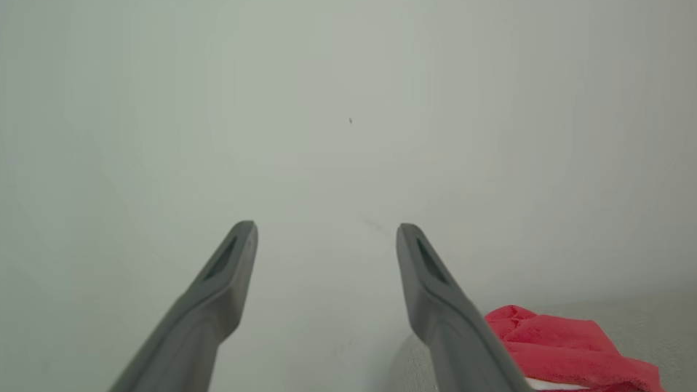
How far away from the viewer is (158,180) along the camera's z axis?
53.8 centimetres

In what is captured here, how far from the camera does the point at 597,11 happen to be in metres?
0.496

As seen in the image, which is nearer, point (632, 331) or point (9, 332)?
point (632, 331)

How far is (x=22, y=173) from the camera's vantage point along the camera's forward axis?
526 mm

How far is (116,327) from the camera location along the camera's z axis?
23.54 inches

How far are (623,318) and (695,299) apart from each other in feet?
0.322

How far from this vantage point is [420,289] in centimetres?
8.4

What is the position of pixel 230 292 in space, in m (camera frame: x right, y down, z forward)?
(-0.028, 0.023, 0.081)

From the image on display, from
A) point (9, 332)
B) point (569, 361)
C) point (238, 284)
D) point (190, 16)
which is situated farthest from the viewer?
point (9, 332)

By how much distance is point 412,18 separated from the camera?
0.496 metres

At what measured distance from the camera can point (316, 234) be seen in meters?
0.569

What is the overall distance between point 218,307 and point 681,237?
766 mm

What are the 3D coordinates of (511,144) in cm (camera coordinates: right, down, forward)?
(24.0, -7.7, 54.2)

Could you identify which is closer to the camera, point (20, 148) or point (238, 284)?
point (238, 284)

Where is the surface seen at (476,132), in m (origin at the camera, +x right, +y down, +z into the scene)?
(0.188, -0.094, 0.536)

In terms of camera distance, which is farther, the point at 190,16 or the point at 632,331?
the point at 190,16

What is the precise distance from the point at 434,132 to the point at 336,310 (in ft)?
1.097

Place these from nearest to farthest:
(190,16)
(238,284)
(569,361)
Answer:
(238,284) < (569,361) < (190,16)

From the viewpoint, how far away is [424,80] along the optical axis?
0.516 meters

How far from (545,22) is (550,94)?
9.8cm

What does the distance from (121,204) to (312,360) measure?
1.374ft

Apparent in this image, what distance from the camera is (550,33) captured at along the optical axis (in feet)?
1.651

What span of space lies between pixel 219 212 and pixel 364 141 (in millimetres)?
253
